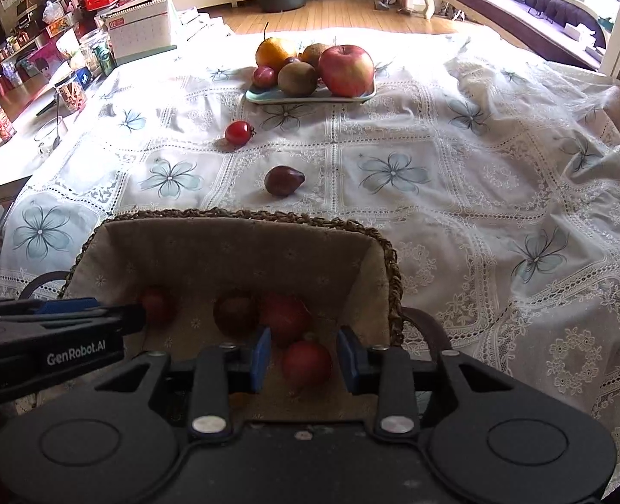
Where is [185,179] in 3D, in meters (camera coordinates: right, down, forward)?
(-0.147, -0.086, 0.355)

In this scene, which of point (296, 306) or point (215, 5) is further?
point (215, 5)

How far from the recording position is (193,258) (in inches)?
9.08

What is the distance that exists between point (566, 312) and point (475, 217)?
0.142 m

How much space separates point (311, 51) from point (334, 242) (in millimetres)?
378

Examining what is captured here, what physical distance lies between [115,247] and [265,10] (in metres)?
2.491

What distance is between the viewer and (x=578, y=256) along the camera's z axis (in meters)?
0.189

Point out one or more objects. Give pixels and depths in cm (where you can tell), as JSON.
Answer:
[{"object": "tomato", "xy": [237, 133], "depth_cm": 38.8}, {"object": "wooden plank floor", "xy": [332, 11], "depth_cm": 184.4}, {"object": "purple cushioned bench", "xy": [512, 3]}, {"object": "desk calendar", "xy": [142, 29], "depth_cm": 70.6}, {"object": "basket", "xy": [228, 221], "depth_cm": 20.5}, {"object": "red fruit", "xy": [306, 364], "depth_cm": 21.0}]

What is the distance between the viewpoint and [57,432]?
1.63 inches

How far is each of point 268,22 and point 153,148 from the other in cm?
196.3

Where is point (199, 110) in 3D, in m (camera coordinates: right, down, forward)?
(-0.165, -0.212, 0.425)

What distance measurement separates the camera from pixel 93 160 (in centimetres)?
34.8

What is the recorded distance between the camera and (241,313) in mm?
239

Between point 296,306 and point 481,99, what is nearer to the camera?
point 296,306

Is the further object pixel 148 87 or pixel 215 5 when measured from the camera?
pixel 215 5

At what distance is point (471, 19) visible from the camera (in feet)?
5.805

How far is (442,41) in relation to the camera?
2.088 ft

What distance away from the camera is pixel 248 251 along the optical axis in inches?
8.61
